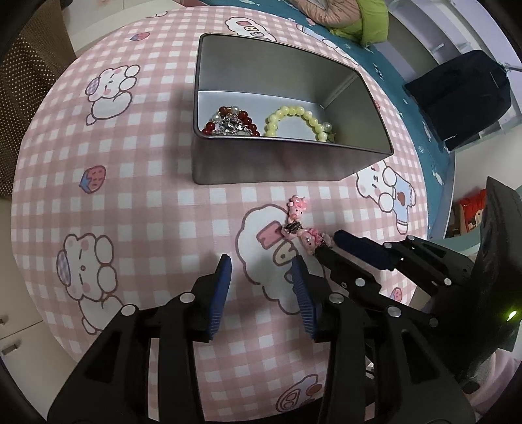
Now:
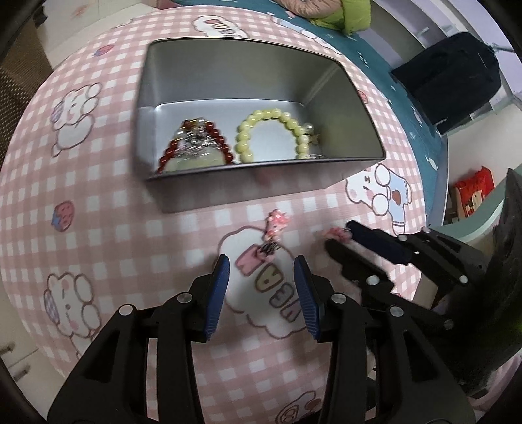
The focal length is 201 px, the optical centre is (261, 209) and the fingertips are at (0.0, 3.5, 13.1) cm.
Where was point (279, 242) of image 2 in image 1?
[297, 222]
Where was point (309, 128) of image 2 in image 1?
[327, 127]
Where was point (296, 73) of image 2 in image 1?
[318, 77]
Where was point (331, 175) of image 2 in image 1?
[344, 169]
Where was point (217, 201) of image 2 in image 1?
[245, 179]
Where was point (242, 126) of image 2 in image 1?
[271, 118]
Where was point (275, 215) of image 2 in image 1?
[295, 200]
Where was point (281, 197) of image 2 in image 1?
[300, 183]
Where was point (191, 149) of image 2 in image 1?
[226, 131]
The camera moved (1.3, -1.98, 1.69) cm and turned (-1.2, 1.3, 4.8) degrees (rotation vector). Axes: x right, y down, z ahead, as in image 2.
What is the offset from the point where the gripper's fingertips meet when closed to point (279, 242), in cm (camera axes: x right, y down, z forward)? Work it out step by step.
In image 1: (297, 222)
Lens distortion: small
Without the rotation = (297, 222) rotated by (1.2, -1.3, -4.8) degrees = (293, 215)
Disparity in y = 215 - 242 = -27 px
Pixels from centre = 215 - 209 = 6 px
Depth = (focal length * move down - pixels from centre * move ahead) / disparity = (201 * (-1.98) - 6 * 1.69) / (-27) = (-397.98 - 10.14) / (-27) = -408.12 / (-27) = 15.1 cm
Right of the camera = (x - centre x) * depth / focal length = (279 - 261) * 15.1 / 201 = 1.4 cm
Down from the camera = (y - centre y) * depth / focal length = (242 - 209) * 15.1 / 201 = 2.5 cm
Offset = (right, down, depth) - fingertips = (1.4, 2.5, 15.1) - (0.0, 3.5, 13.1) = (1.4, -1.0, 2.0) cm
Between the fingers? no
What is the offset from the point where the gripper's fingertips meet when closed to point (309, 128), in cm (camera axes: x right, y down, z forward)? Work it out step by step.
In image 1: (327, 127)
Lens distortion: too large to triangulate
Estimated depth: about 17.1 cm
Right of the camera: about 4.4 cm
Down from the camera: about -7.4 cm
Offset = (right, down, depth) - fingertips = (4.4, -7.4, 17.1) - (0.0, 3.5, 13.1) = (4.4, -10.9, 4.0) cm
Between the fingers? no
